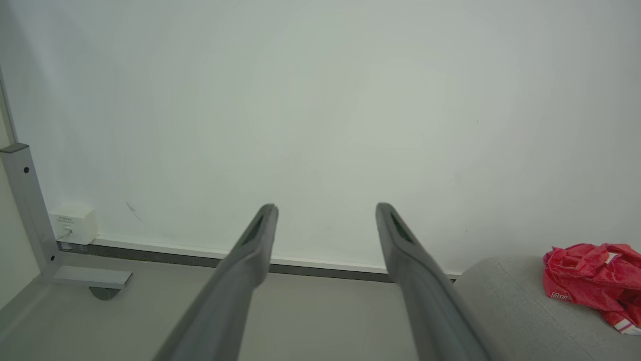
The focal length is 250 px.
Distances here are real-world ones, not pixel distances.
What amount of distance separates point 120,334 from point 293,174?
0.556 metres

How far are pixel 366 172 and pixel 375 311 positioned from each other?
44.1cm

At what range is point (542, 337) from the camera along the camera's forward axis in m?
0.422

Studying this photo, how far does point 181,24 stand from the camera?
1.626 feet

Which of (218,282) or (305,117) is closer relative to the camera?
(218,282)

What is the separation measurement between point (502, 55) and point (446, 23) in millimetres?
176

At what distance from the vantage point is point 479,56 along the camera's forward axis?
586mm

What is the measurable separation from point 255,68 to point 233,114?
11.6cm

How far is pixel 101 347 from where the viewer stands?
504 mm

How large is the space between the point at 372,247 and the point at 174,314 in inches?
23.62

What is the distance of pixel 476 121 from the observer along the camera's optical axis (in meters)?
0.659

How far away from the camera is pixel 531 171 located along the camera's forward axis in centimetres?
75.0

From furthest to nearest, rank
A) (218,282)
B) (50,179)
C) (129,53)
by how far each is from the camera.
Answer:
(50,179) → (129,53) → (218,282)

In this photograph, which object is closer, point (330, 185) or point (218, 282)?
point (218, 282)

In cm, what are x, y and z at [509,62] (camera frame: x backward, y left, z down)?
(-59.9, -47.8, -32.8)

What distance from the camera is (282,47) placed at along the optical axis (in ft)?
1.756

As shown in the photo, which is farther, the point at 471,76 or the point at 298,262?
the point at 298,262

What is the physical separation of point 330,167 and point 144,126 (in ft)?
1.539

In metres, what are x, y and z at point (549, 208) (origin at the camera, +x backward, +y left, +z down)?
(-0.827, -0.799, 0.058)

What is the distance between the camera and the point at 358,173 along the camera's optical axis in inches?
27.15

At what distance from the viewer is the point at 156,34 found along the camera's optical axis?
19.55 inches

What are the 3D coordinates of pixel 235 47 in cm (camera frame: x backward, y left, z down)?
(-52.6, 18.7, -31.4)

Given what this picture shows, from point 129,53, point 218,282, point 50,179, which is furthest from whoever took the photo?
point 50,179
